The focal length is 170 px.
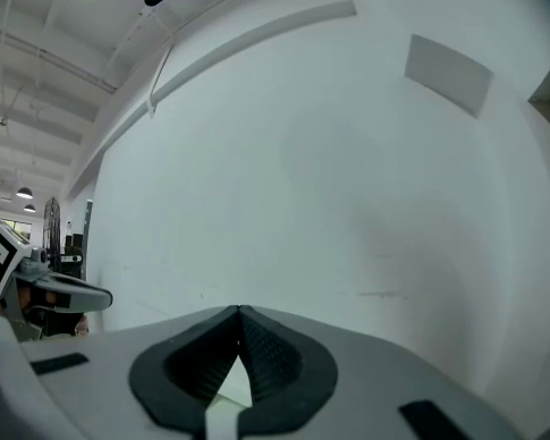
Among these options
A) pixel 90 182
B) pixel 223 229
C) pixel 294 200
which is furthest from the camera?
pixel 90 182

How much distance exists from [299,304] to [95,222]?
1719mm

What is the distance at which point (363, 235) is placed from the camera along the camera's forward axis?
370mm

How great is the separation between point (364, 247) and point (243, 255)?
30.1 cm

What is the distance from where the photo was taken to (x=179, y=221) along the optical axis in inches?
22.56

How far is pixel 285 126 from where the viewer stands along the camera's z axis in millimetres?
492

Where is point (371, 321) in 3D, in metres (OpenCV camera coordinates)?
(0.216, 0.214, 0.325)

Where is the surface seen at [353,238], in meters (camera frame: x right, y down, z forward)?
(0.175, 0.040, 0.376)

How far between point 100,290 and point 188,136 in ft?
2.32

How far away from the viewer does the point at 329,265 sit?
38.1 cm

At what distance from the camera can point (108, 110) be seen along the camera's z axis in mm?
1498

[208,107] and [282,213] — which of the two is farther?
[208,107]

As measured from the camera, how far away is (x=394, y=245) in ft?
1.13

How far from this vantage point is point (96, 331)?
2.472 feet

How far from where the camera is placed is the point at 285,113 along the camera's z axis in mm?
500

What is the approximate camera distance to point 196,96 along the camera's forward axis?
70.7cm

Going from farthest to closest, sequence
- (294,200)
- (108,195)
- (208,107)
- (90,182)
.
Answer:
1. (90,182)
2. (108,195)
3. (208,107)
4. (294,200)

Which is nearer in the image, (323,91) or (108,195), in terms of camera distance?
(323,91)

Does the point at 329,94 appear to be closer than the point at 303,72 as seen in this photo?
Yes

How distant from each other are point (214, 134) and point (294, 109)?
1.012 feet

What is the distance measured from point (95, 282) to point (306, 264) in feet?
5.10

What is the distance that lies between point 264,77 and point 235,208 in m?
0.53

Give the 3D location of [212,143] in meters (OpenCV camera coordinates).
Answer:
(-0.226, -0.293, 0.586)
